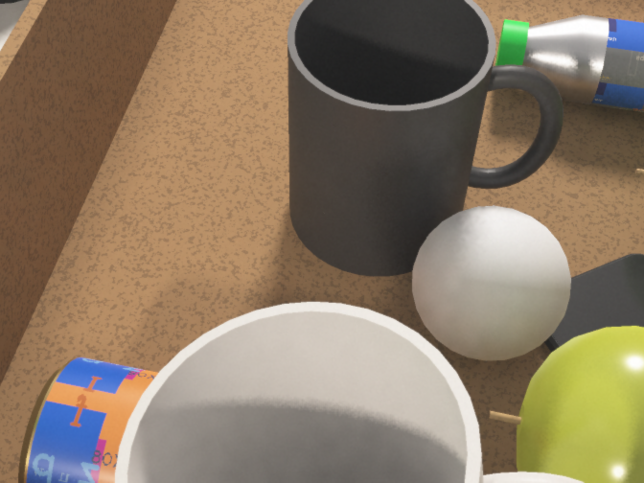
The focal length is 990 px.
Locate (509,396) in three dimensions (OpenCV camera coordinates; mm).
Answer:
(81, 67, 434)

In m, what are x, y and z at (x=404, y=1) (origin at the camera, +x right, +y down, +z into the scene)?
(0.037, -0.107, 0.444)

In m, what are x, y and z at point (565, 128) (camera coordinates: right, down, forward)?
(0.130, -0.060, 0.533)

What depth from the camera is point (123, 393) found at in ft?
1.175

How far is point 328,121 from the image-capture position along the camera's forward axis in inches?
15.77

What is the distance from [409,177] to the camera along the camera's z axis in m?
0.416

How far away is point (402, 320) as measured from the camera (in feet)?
1.498

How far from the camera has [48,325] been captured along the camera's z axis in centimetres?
45.1

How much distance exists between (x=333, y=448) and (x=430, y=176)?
0.499ft

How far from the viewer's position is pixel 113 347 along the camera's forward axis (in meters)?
0.445

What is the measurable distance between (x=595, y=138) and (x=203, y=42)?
0.225m

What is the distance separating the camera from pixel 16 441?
416mm

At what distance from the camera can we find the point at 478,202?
50.0cm

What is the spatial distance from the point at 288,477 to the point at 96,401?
3.30 inches

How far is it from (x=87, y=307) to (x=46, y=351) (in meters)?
0.029

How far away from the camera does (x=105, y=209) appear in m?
0.494
